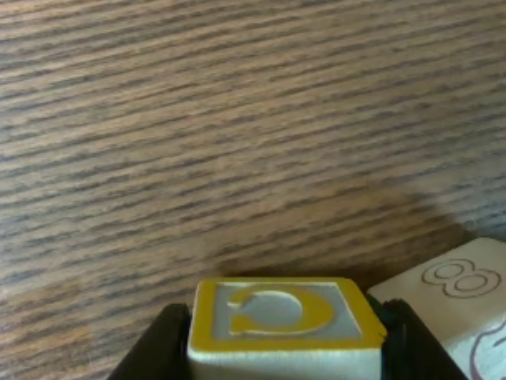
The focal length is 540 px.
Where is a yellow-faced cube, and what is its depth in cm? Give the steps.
Location: (287, 334)
Opposite edges: (189, 359), (380, 359)
Size in the image = 380 − 189 = 191 px
Actual size ≈ 2.7 cm
Distance from the camera = focal length × actual size ÷ size in the image = 540 × 2.7 ÷ 191 = 7.6 cm
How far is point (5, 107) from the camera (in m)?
0.100
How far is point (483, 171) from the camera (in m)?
0.124
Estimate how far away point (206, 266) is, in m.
0.109
